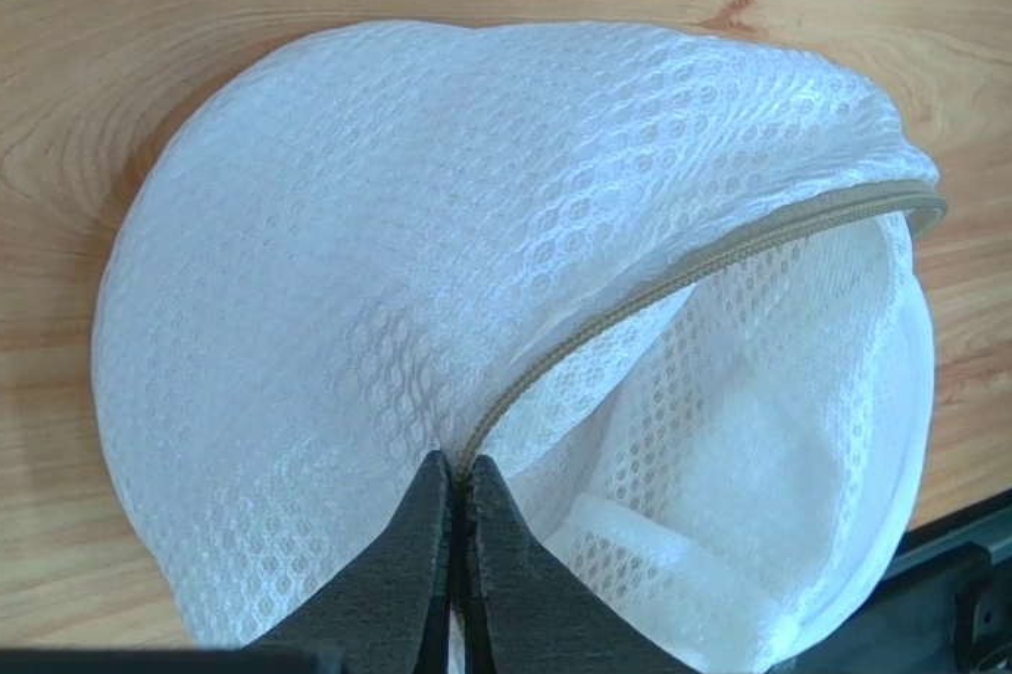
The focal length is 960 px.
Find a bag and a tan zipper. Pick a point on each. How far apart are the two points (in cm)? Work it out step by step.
Bag: at (519, 245), depth ≈ 14.3 cm
Tan zipper: at (893, 196), depth ≈ 15.0 cm
Difference in the image plane ≈ 6.0 cm
Depth difference = 15.0 - 14.3 = 0.7 cm
Total distance = √(difference in the image plane² + depth difference²) = √(6.0² + 0.7²) = 6.0 cm
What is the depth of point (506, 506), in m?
0.120
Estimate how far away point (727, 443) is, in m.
0.187
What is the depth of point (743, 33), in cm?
29.9
